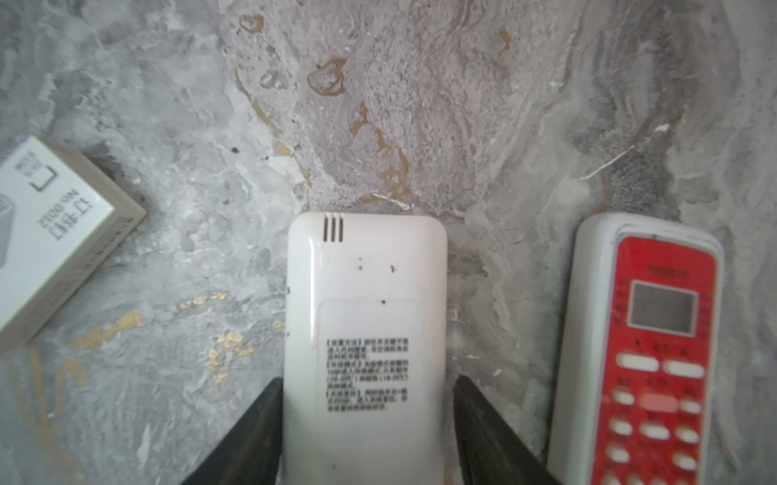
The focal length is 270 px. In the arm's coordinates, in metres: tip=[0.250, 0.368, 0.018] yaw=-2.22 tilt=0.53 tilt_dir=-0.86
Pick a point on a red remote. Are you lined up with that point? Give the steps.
Red remote: at (643, 357)
Where the gripper would land: (366, 392)
Gap right in the picture ≈ 0.097 m
Gap up in the picture ≈ 0.010 m
Picture right, in the arm's axes = (cos(yaw), sin(yaw)) = (cos(-2.22), sin(-2.22)) = (-0.605, -0.797)
Picture up, in the arm's axes = (-sin(yaw), cos(yaw)) = (0.797, -0.605)
Move = gap right × picture right + gap up × picture up = 0.097 × (-0.605, -0.797) + 0.010 × (0.797, -0.605) = (-0.051, -0.083) m
Goal = tip + move = (0.250, 0.368) + (-0.051, -0.083) = (0.199, 0.285) m
Length of the move = √((-0.051)² + (-0.083)²) = 0.097 m
Lined up (within 0.02 m)? 0.097 ≥ 0.02, so no
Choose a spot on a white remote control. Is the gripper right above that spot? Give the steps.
White remote control: at (366, 319)
Where the gripper would land: (366, 392)
Gap right in the picture ≈ -0.002 m
Gap up in the picture ≈ 0.025 m
Picture right, in the arm's axes = (cos(yaw), sin(yaw)) = (cos(-2.22), sin(-2.22)) = (-0.605, -0.797)
Picture up, in the arm's axes = (-sin(yaw), cos(yaw)) = (0.797, -0.605)
Move = gap right × picture right + gap up × picture up = -0.002 × (-0.605, -0.797) + 0.025 × (0.797, -0.605) = (0.021, -0.014) m
Goal = tip + move = (0.250, 0.368) + (0.021, -0.014) = (0.271, 0.354) m
Length of the move = √(0.021² + (-0.014)²) = 0.025 m
Lined up (within 0.02 m)? 0.025 ≥ 0.02, so no
